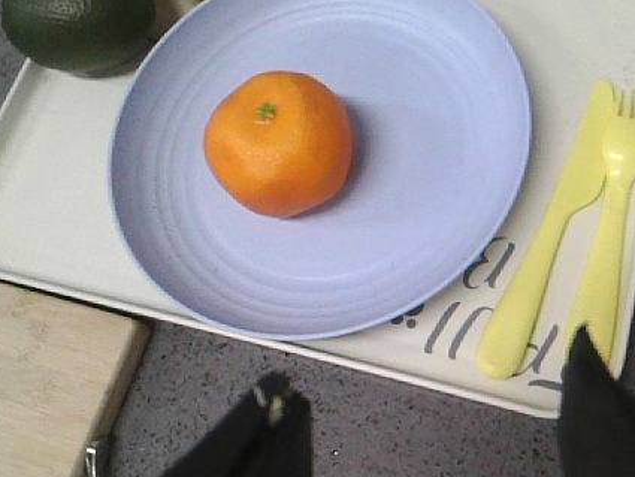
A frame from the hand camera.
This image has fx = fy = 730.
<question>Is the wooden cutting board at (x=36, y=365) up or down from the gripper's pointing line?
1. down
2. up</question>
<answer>1</answer>
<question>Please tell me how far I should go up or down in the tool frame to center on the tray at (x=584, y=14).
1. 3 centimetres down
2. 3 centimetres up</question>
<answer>2</answer>
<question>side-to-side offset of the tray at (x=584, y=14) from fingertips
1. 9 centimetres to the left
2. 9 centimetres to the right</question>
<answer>2</answer>
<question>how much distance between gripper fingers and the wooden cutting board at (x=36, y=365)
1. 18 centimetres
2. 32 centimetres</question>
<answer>2</answer>
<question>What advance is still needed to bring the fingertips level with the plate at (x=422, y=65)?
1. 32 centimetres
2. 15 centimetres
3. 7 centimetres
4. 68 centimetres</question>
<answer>1</answer>
